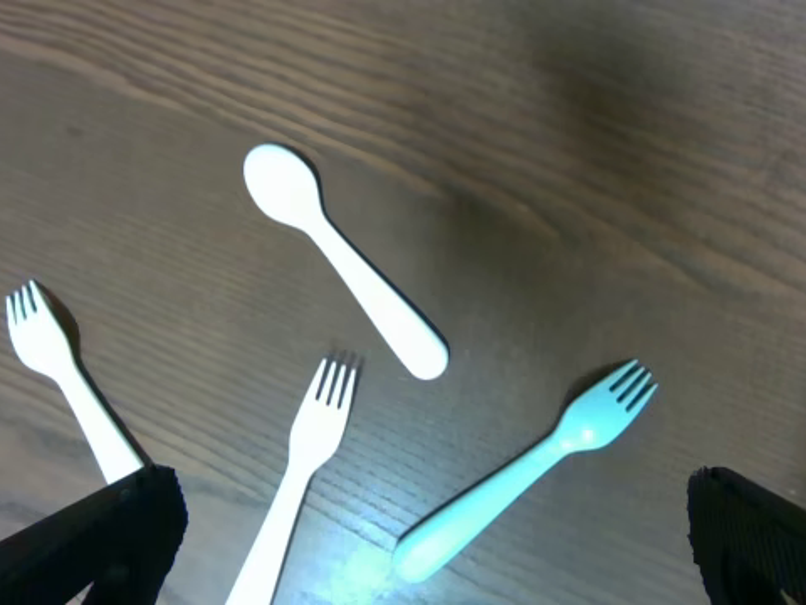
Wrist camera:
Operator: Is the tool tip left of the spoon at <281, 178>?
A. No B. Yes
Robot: A. No
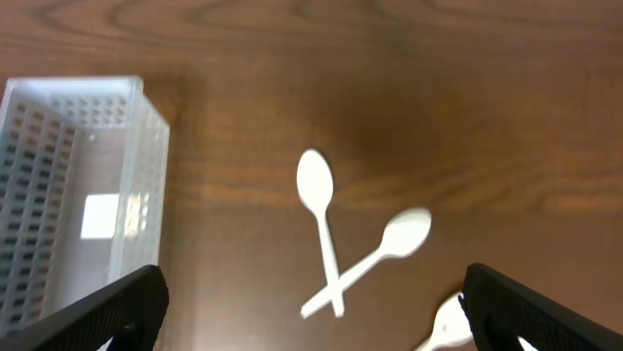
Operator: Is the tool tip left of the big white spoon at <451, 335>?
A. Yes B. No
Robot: A. Yes
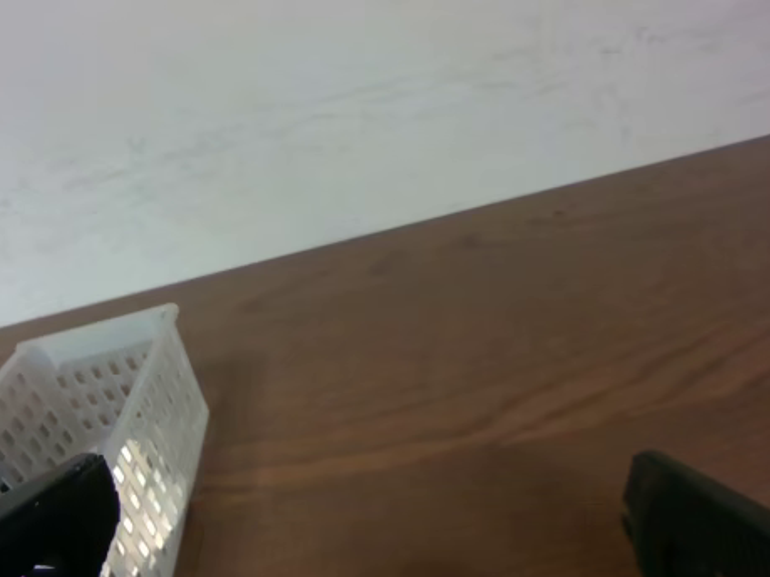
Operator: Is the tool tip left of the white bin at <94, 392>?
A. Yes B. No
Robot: B. No
